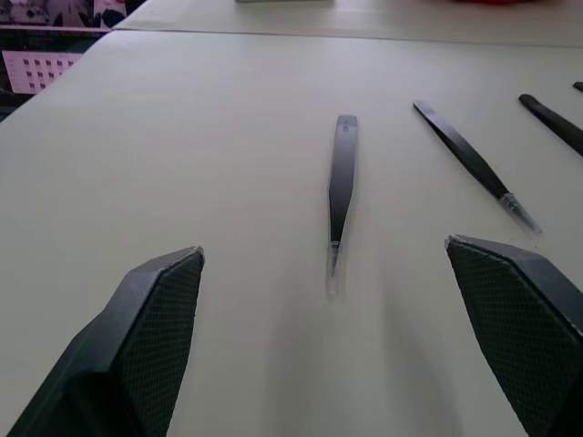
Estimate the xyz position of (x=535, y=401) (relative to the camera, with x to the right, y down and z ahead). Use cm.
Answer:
(4.5, 3.5, 6.6)

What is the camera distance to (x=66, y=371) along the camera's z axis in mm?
56

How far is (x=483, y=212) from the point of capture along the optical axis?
0.168 meters

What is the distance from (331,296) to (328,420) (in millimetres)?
43

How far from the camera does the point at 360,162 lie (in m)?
0.193

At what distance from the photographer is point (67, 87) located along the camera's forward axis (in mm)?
264

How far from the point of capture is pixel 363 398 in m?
0.111

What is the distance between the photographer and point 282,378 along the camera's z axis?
115 millimetres

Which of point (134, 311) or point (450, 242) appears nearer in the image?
point (134, 311)

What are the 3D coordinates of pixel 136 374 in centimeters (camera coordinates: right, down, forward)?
(-2.6, 2.7, 6.0)

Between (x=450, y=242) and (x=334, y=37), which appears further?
(x=334, y=37)

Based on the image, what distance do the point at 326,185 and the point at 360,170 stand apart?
2.1cm

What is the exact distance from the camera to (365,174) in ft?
0.609

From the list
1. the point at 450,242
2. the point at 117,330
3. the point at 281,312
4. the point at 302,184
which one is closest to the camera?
the point at 117,330

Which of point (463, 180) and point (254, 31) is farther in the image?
point (254, 31)

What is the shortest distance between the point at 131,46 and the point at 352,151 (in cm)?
24.8

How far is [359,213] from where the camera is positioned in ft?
0.546

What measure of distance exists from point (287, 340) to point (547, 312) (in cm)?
8.2

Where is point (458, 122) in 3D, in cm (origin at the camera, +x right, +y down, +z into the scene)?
(10.4, -5.9, 22.2)

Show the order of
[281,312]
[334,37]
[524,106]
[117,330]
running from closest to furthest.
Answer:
[117,330]
[281,312]
[524,106]
[334,37]

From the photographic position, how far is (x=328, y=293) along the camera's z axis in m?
0.138

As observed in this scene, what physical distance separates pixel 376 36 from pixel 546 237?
25.5 centimetres

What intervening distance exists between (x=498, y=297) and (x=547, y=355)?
16 mm
